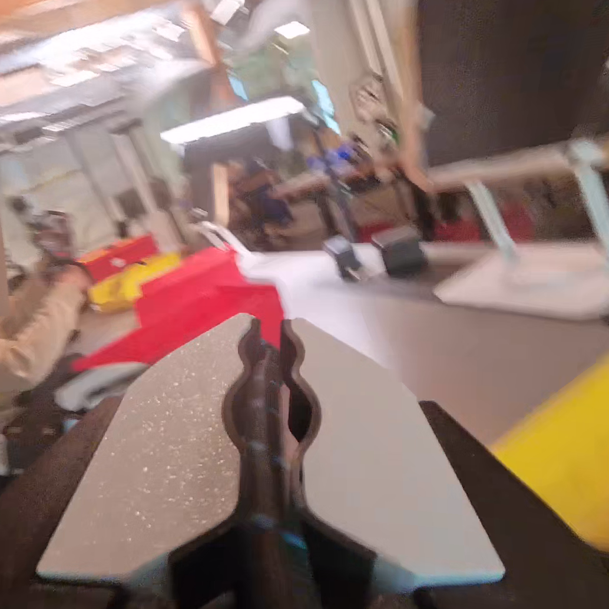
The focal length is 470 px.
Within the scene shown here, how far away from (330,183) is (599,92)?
709 mm

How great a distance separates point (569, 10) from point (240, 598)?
57.4cm

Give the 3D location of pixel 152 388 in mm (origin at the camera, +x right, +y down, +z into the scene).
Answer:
(-32, 18, 95)

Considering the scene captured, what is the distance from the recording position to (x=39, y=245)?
4.398 feet

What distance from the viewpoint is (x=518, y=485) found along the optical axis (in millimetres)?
77

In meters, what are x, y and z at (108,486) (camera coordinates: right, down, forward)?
(-0.032, 0.030, 0.071)

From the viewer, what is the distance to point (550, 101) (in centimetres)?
50.9

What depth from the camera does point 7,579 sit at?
0.056 meters

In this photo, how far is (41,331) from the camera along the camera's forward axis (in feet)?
3.647

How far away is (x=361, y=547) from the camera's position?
6.5cm

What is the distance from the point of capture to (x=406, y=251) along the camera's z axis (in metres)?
0.854

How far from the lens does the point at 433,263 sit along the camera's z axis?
83.3cm

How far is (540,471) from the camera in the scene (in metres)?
0.241

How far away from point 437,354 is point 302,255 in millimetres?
758

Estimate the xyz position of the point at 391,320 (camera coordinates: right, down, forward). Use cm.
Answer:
(12.0, 2.9, 67.9)
